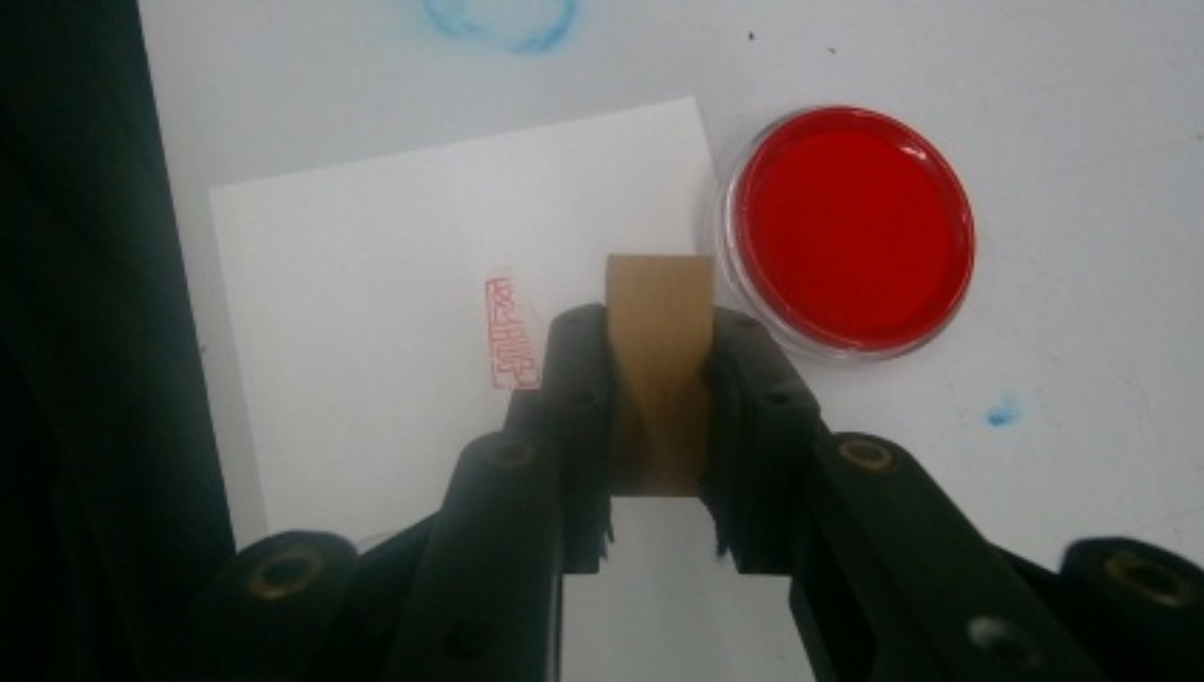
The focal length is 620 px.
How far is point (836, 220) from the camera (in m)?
0.184
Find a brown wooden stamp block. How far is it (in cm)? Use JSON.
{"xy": [657, 342], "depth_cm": 9.1}
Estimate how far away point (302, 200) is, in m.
0.176
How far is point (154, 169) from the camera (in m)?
0.172
